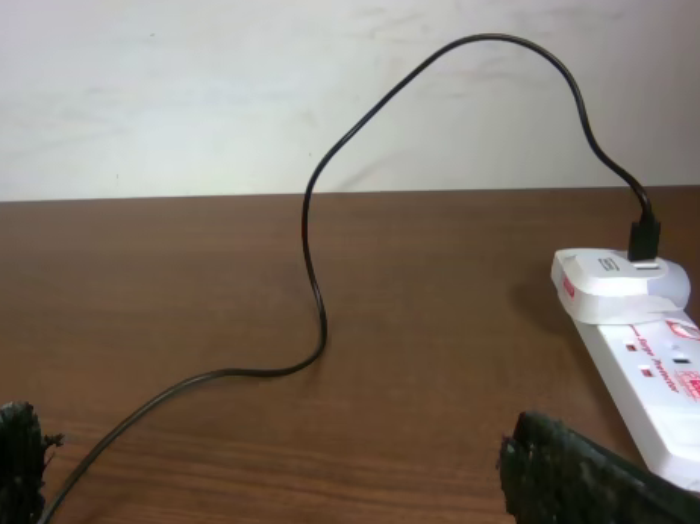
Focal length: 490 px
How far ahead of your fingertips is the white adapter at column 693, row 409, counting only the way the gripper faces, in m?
0.131 metres.

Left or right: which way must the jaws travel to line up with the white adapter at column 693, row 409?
Right.

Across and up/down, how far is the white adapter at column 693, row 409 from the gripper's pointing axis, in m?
Right 0.220 metres, down 0.113 metres.

